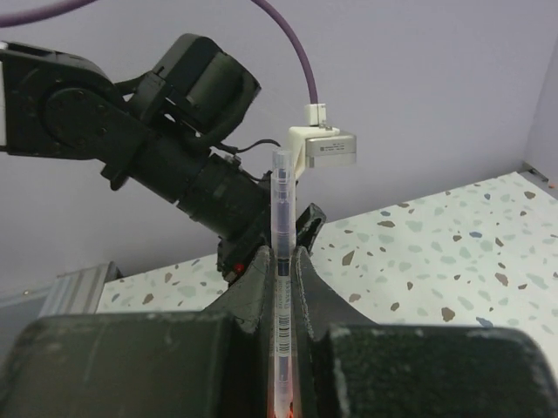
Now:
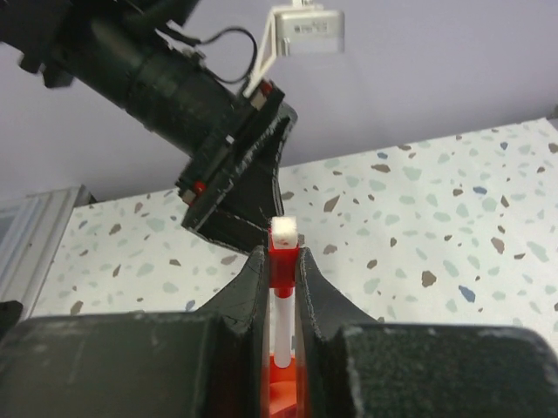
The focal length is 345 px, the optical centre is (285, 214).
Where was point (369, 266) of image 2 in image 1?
[392, 309]
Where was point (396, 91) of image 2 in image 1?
[389, 159]
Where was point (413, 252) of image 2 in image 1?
[429, 292]
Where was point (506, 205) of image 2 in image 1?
[501, 245]
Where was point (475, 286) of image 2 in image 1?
[491, 316]
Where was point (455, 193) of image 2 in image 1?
[455, 239]
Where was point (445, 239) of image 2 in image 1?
[455, 278]
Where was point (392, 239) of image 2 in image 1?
[409, 283]
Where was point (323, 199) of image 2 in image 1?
[340, 255]
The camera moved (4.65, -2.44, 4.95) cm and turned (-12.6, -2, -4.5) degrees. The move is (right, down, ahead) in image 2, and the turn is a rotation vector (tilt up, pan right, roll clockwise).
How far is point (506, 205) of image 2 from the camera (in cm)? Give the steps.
Same point in image 1: (501, 245)
Lens distortion: small
Without the rotation = (501, 245) rotated by (12.6, 2, 4.5) degrees = (518, 187)
Shift in y = 187 − 205 = -18 px
Pixels from centre = 187 − 214 = -27 px
Depth = (focal length × move down − pixels from centre × move ahead) ÷ shift = (345 × (-2.44) − (-27) × 4.95) ÷ (-18) = (-841.8 − (-133.65)) ÷ (-18) = -708.15 ÷ (-18) = 39.3 cm
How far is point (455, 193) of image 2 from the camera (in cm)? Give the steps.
Same point in image 1: (455, 239)
Lens distortion: small
Without the rotation = (455, 239) rotated by (12.6, 2, 4.5) degrees = (471, 177)
Shift in x = 471 − 455 = 16 px
Pixels from centre = 471 − 285 = 186 px
Depth = (focal length × move right − pixels from centre × move ahead) ÷ shift = (345 × 4.65 − 186 × 4.95) ÷ 16 = (1604.25 − 920.7) ÷ 16 = 683.55 ÷ 16 = 42.7 cm
